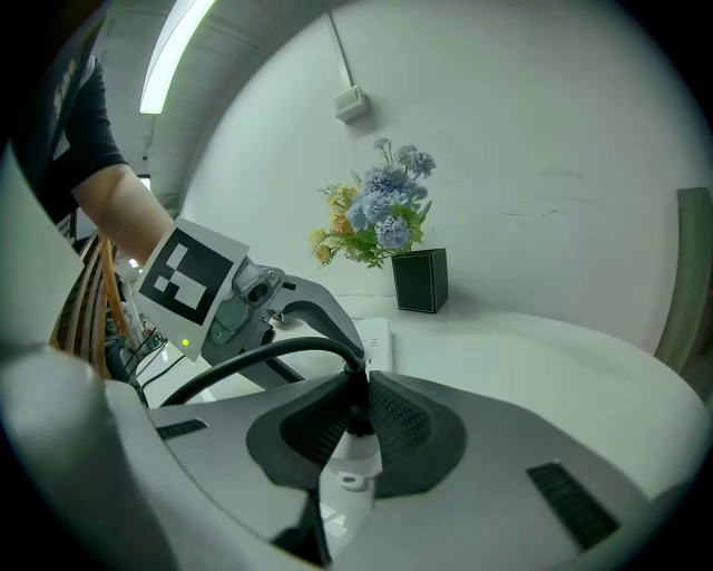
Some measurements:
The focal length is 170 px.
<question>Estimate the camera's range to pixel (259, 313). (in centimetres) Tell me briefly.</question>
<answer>Depth: 13.6 cm.</answer>
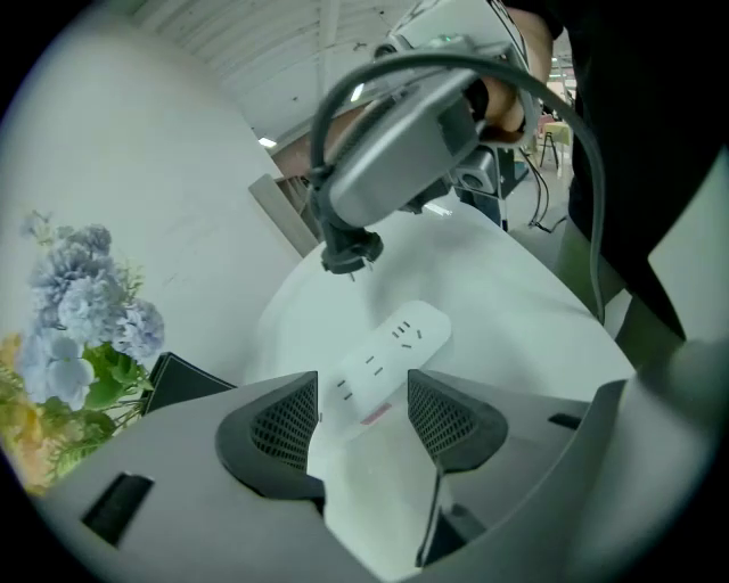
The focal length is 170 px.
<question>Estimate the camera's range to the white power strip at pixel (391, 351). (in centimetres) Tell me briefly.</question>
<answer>Depth: 13.6 cm.</answer>
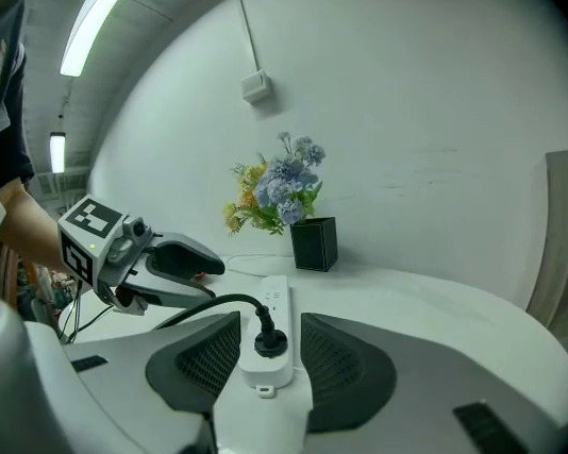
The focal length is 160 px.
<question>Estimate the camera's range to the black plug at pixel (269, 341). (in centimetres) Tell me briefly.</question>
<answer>Depth: 14.4 cm.</answer>
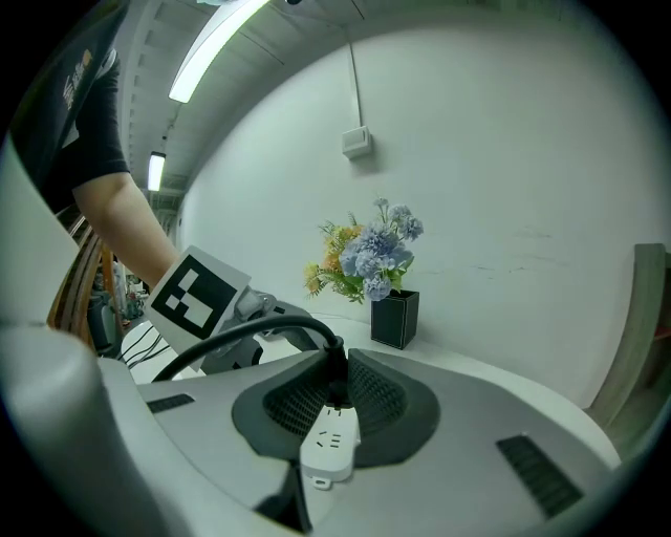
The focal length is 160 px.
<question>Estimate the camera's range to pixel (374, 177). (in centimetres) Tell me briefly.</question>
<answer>Depth: 46.1 cm.</answer>
